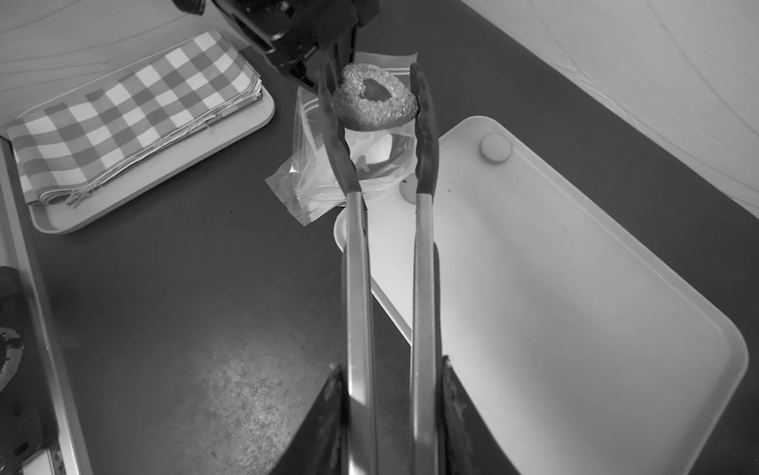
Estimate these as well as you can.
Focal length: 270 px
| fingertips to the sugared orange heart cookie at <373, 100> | left 0.9 cm, up 8.3 cm, forward 8.2 cm |
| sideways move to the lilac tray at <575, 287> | right 20.8 cm |
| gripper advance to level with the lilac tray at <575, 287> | 18.3 cm |
